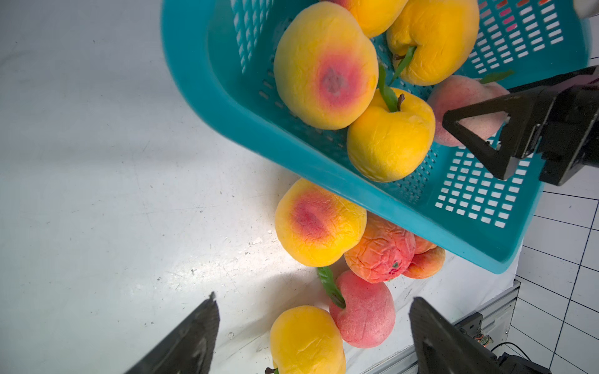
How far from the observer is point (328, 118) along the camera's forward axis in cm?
14.6

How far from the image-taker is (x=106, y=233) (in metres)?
0.152

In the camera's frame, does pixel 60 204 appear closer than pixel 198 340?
No

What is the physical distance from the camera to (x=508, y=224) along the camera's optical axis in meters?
0.240

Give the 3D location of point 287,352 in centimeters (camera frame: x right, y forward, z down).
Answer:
(-1.7, 18.0, 13.3)

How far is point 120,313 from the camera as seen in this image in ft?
0.542

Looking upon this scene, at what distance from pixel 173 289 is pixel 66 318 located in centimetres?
6.5

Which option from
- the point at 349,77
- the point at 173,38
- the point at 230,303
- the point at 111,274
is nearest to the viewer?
the point at 173,38

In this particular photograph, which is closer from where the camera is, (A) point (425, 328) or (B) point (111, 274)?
(A) point (425, 328)

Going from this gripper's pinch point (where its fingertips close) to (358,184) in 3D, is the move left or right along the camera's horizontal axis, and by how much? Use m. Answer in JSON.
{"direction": "right", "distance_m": 0.028}

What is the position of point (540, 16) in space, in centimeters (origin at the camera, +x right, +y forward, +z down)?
(23.8, 21.4, -16.4)

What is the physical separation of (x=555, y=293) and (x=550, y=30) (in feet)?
1.922

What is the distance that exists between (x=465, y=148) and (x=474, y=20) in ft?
0.521

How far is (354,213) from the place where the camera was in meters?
0.159

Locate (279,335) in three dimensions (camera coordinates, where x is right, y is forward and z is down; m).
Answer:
(-0.025, 0.193, 0.128)

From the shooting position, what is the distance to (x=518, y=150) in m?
0.165

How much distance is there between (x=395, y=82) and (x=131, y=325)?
1.091 ft

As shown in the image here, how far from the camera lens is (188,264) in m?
0.181

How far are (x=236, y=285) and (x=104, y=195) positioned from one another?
0.413 feet

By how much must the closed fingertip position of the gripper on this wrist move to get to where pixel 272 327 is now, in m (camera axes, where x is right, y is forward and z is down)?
(-0.035, 0.115, 0.082)

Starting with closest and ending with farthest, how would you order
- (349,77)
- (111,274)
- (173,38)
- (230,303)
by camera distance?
(173,38) < (349,77) < (111,274) < (230,303)

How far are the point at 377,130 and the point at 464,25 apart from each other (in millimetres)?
112

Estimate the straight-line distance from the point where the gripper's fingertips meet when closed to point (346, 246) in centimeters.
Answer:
7.5

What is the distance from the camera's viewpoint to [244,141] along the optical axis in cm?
8.5

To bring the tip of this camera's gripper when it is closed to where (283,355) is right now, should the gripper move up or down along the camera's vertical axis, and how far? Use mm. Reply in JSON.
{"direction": "down", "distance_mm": 85}

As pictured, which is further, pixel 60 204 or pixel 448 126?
pixel 448 126

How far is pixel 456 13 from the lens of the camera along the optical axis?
0.167m
